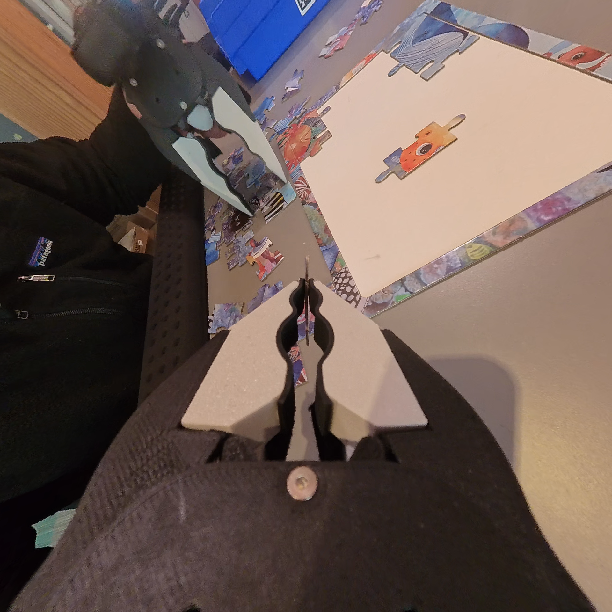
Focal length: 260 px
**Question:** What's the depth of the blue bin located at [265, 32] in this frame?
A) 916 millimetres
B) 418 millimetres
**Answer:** B

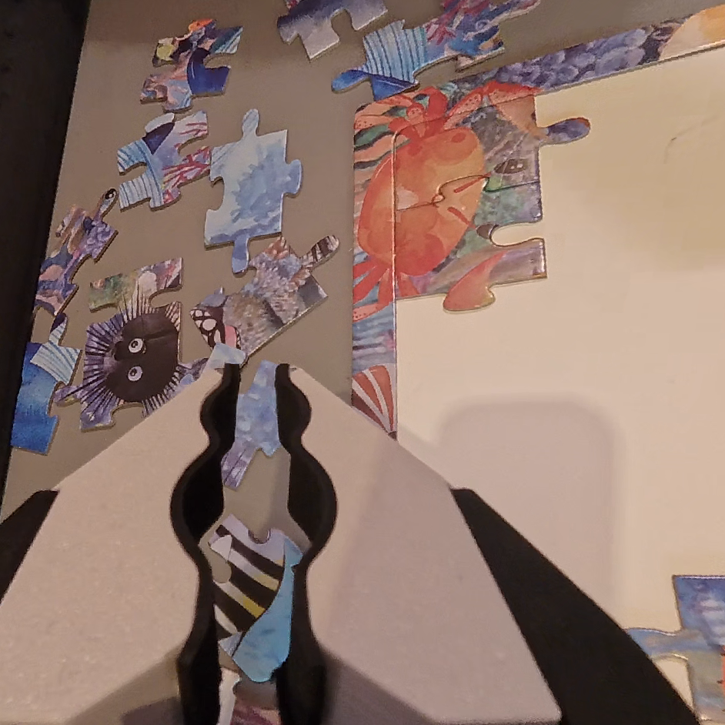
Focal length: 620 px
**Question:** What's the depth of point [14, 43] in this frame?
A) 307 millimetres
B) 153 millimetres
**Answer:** A

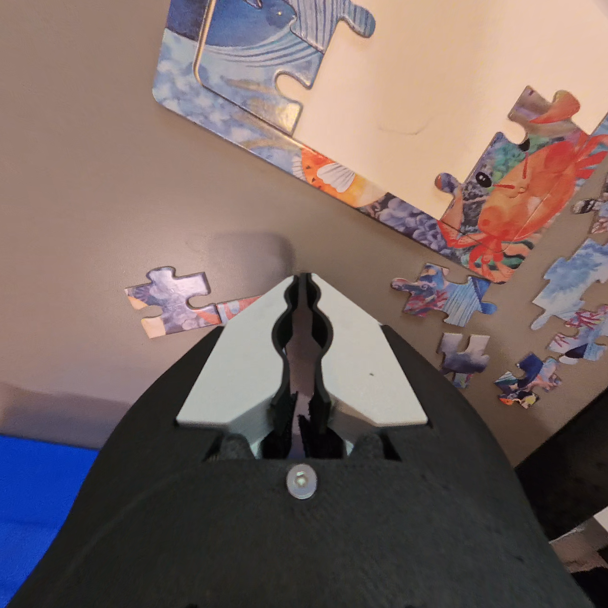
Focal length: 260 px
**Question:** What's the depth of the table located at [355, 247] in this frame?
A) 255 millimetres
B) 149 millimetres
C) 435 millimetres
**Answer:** B

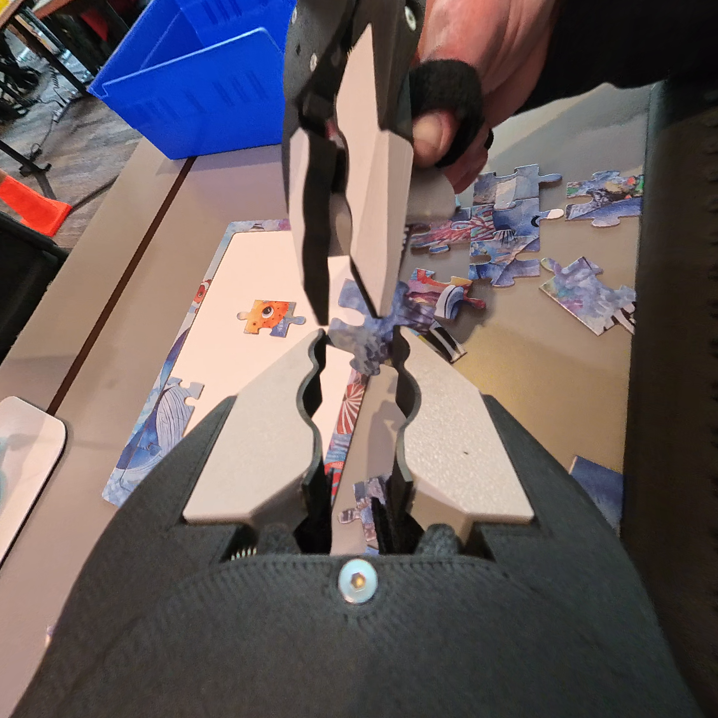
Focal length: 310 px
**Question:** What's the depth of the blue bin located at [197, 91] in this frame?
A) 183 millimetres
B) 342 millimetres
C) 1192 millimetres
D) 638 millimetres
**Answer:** B

